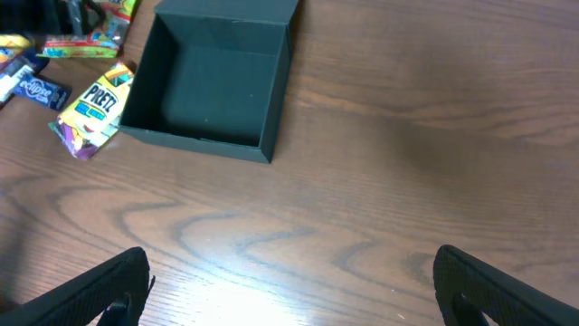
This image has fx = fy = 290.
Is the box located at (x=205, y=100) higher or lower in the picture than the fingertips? higher
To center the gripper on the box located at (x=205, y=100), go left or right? left
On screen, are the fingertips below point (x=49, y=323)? no
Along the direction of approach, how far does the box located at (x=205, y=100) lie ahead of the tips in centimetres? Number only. 39.4
